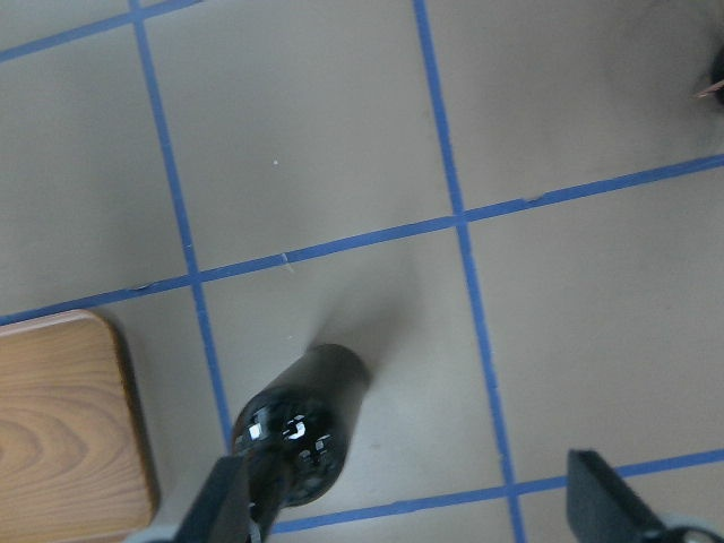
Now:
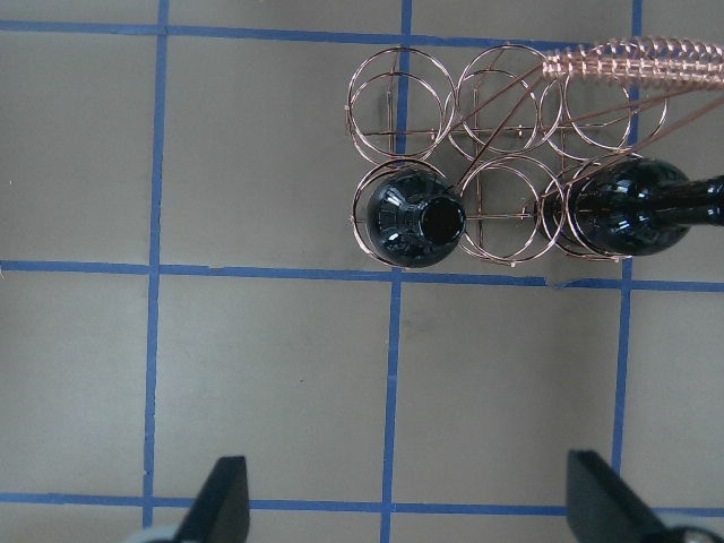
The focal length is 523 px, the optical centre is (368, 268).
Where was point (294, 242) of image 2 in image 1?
[622, 144]
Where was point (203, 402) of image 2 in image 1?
[552, 360]
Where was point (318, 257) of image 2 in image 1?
[656, 154]
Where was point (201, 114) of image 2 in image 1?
[475, 22]
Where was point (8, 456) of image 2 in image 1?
[343, 466]
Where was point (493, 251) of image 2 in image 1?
out of view
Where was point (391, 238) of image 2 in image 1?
out of view
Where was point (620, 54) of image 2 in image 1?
out of view
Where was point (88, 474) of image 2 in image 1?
[437, 470]
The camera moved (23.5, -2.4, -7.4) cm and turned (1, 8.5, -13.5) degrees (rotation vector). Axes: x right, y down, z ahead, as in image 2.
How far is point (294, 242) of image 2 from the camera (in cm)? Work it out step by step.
In image 1: (622, 144)
Lens distortion: small
With the camera's turn undone = (622, 144) rotated by (-1, -8.5, 13.5) degrees = (551, 211)
Parallax in x = 551 - 294 = 257 px
Pixels from centre = 551 - 368 = 183 px
Depth = (focal length * move right - pixels from centre * move ahead) / parallax = (523 * 23.5 - 183 * (-7.4)) / 257 = (12290.5 - (-1354.2)) / 257 = 13644.7 / 257 = 53.1 cm
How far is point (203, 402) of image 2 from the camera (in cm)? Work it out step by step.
In image 1: (552, 360)
Lens distortion: small
With the camera's turn undone = (552, 360) rotated by (-1, -8.5, 13.5) degrees = (443, 396)
Parallax in x = 443 - 203 = 240 px
Pixels from centre = 443 - 368 = 75 px
Depth = (focal length * move right - pixels from centre * move ahead) / parallax = (523 * 23.5 - 75 * (-7.4)) / 240 = (12290.5 - (-555)) / 240 = 12845.5 / 240 = 53.5 cm
